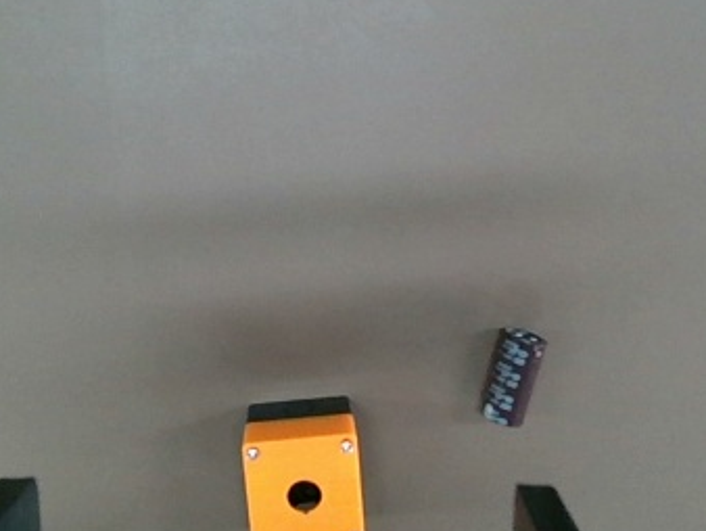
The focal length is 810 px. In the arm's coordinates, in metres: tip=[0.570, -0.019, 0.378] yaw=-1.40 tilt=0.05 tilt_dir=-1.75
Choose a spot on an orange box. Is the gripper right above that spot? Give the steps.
Orange box: at (301, 446)
Going straight down, the gripper lands at: (289, 224)
Error right in the image ~ 0.005 m
Error up in the image ~ -0.132 m
Image right, in the arm's axes = (cos(yaw), sin(yaw)) = (cos(-1.40), sin(-1.40)) = (0.170, -0.985)
Image up, in the arm's axes = (-sin(yaw), cos(yaw)) = (0.985, 0.170)
Move = error right * image right + error up * image up = 0.005 * (0.170, -0.985) + (-0.132) * (0.985, 0.170) = (-0.129, -0.027) m
Target = tip + move = (0.570, -0.019) + (-0.129, -0.027) = (0.441, -0.046) m
Length of the move = sqrt((-0.129)**2 + (-0.027)**2) = 0.132 m
Lined up (within 0.02 m)? 0.132 >= 0.02, so no
